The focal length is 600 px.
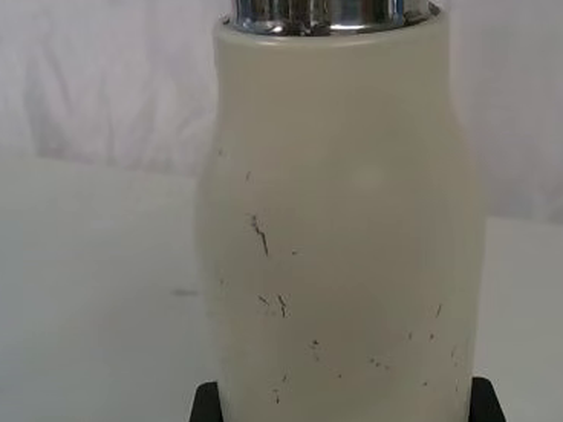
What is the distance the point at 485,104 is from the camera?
0.48 metres

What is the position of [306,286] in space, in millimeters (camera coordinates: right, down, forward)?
(5, 15, 122)

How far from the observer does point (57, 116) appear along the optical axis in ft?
2.19

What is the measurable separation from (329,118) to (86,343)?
0.955 ft

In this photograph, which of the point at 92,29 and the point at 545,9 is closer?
the point at 545,9

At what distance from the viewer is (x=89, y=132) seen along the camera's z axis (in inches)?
25.92

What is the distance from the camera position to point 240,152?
120mm

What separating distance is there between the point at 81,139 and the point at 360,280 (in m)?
0.60

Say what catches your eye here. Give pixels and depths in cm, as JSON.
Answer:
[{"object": "scuffed thermos", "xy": [341, 272], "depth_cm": 11.9}]

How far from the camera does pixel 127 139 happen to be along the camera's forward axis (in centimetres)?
64.3

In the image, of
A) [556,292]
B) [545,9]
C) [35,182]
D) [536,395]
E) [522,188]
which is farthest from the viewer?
[35,182]

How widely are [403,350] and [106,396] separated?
23.2 centimetres

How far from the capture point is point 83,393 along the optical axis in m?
0.32

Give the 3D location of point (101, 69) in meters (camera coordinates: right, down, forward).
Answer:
(-0.180, -0.143, 0.618)

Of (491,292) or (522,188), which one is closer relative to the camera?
(491,292)

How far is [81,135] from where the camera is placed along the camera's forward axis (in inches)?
26.19

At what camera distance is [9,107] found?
0.69 meters

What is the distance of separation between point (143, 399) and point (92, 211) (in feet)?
0.77
